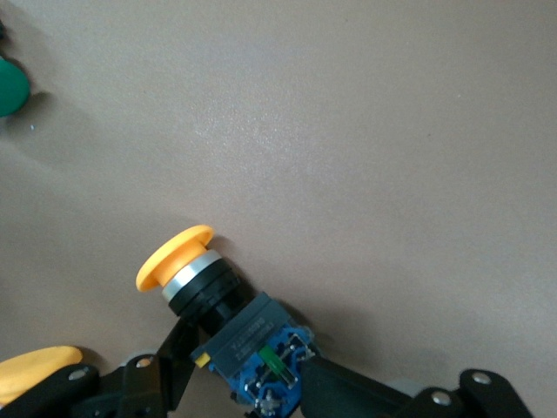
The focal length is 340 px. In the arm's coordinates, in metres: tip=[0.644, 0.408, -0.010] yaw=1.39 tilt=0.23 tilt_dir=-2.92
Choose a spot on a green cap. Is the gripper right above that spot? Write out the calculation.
Green cap: pixel (14, 83)
Going straight down, the gripper lands at: (258, 333)
Gap right in the image ≈ -0.114 m
Gap up in the image ≈ 0.123 m
Image right, in the arm's axes = (cos(yaw), sin(yaw)) = (cos(1.39), sin(1.39)) = (0.180, 0.984)
Image up, in the arm's axes = (-sin(yaw), cos(yaw)) = (-0.984, 0.180)
Move = gap right × image right + gap up × image up = -0.114 × (0.180, 0.984) + 0.123 × (-0.984, 0.180) = (-0.142, -0.090) m
Goal = tip + move = (0.644, 0.408) + (-0.142, -0.090) = (0.502, 0.318) m
Distance to move = √((-0.142)² + (-0.090)²) = 0.168 m
Lined up (within 0.02 m)? 0.168 ≥ 0.02, so no
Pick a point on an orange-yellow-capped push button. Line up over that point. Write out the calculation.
Orange-yellow-capped push button: pixel (186, 246)
Going straight down, the gripper lands at: (258, 333)
Gap right in the image ≈ -0.025 m
Gap up in the image ≈ 0.043 m
Image right, in the arm's axes = (cos(yaw), sin(yaw)) = (cos(1.39), sin(1.39)) = (0.180, 0.984)
Image up, in the arm's axes = (-sin(yaw), cos(yaw)) = (-0.984, 0.180)
Move = gap right × image right + gap up × image up = -0.025 × (0.180, 0.984) + 0.043 × (-0.984, 0.180) = (-0.047, -0.017) m
Goal = tip + move = (0.644, 0.408) + (-0.047, -0.017) = (0.597, 0.391) m
Distance to move = √((-0.047)² + (-0.017)²) = 0.050 m
Lined up to begin with (within 0.02 m)? 0.050 ≥ 0.02, so no
